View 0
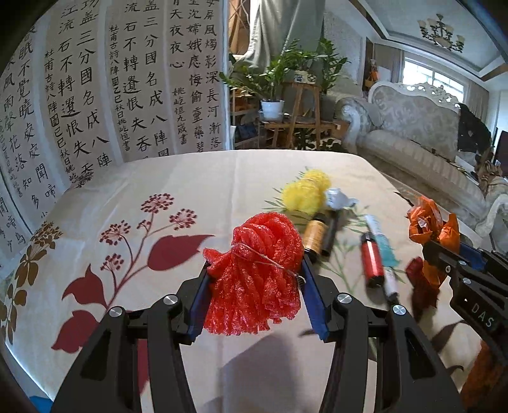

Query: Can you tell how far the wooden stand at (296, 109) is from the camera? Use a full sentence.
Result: Measured from the camera, the wooden stand at (296, 109) is 110.0 centimetres away.
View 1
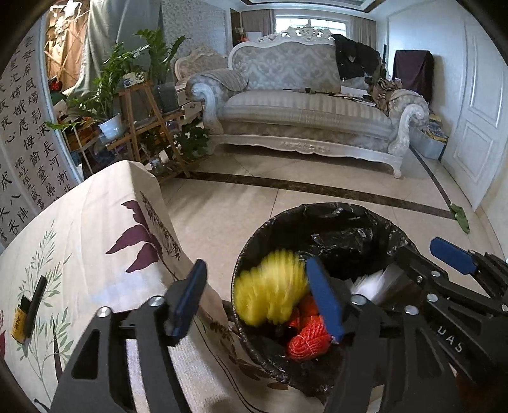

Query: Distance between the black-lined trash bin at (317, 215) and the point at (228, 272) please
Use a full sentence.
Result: A straight line from the black-lined trash bin at (317, 215) to the point at (228, 272) would be 62.8 centimetres long.
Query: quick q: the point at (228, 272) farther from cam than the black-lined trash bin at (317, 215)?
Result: yep
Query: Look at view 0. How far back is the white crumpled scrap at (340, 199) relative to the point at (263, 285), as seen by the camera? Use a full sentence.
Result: Seen from the camera, the white crumpled scrap at (340, 199) lies further off than the point at (263, 285) by about 15.9 centimetres.
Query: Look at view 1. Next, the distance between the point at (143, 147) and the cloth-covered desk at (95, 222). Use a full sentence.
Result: The distance from the point at (143, 147) to the cloth-covered desk at (95, 222) is 112.9 centimetres.
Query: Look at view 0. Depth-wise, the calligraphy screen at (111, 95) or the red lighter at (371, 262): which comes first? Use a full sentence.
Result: Checking the calligraphy screen at (111, 95) against the red lighter at (371, 262), the one with less depth is the red lighter.
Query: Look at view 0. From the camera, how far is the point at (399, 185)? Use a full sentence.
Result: The point at (399, 185) lies at roughly 129.4 centimetres from the camera.
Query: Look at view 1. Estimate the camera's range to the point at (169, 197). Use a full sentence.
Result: The distance between the camera and the point at (169, 197) comes out to 123.4 centimetres.
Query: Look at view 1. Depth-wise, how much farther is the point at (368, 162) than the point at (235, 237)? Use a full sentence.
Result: The extra depth of the point at (368, 162) over the point at (235, 237) is 47.2 centimetres.
